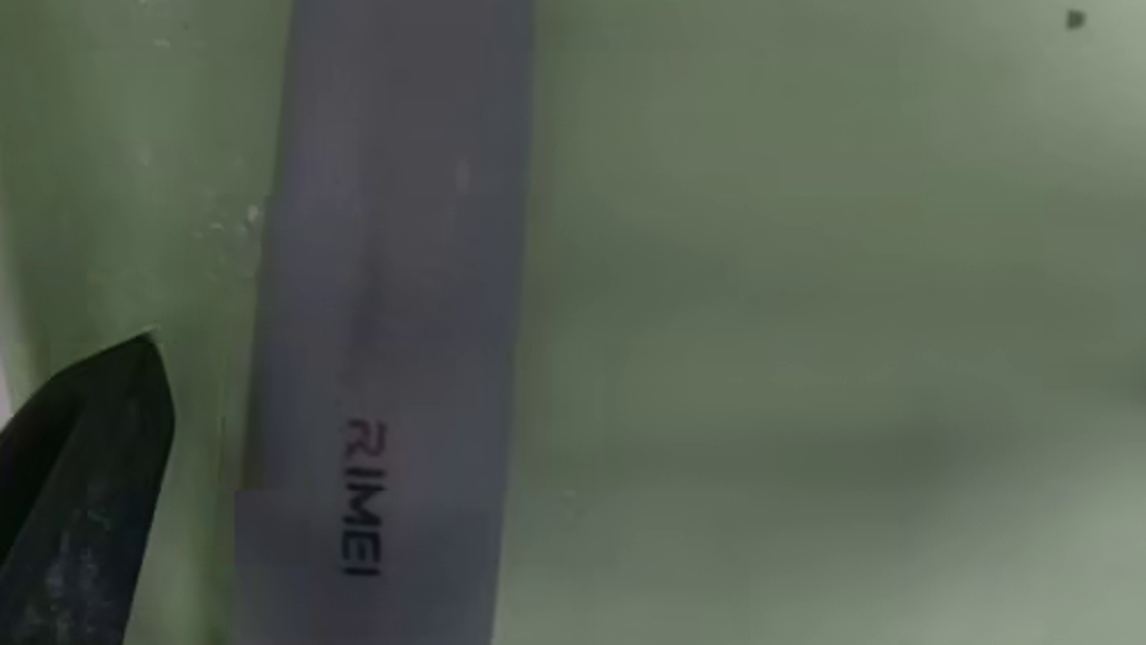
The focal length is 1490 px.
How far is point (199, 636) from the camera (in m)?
0.15
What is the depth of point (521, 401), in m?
0.14
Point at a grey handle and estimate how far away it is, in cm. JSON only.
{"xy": [403, 150], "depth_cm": 10.8}
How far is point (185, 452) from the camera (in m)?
0.14
